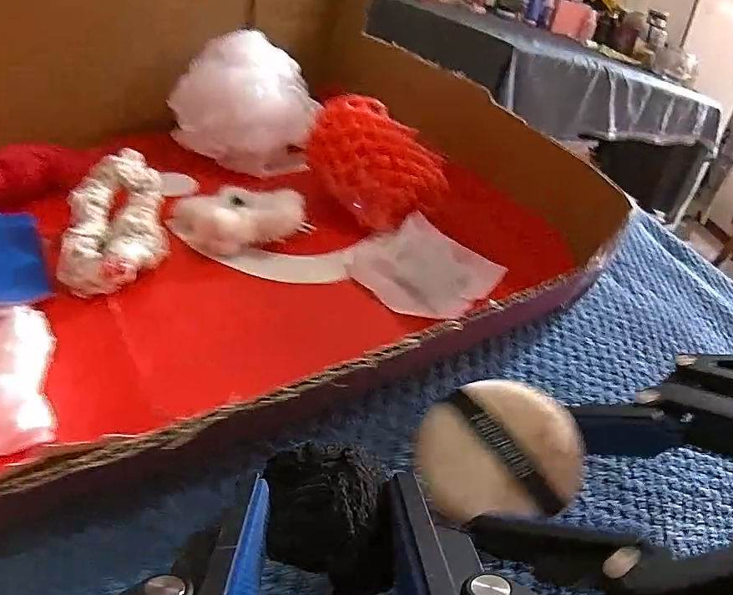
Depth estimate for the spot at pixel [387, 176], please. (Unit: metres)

0.254 meters

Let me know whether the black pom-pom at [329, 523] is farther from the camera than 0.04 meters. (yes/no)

yes

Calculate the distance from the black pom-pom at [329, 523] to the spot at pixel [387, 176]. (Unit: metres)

0.184 meters

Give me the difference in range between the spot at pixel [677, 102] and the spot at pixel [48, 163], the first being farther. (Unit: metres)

0.991 meters

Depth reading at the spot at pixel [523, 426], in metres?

0.149 meters

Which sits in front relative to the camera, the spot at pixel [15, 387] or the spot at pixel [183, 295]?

the spot at pixel [15, 387]

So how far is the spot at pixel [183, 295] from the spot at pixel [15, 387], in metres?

0.084 meters

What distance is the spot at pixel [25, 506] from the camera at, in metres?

0.103 meters

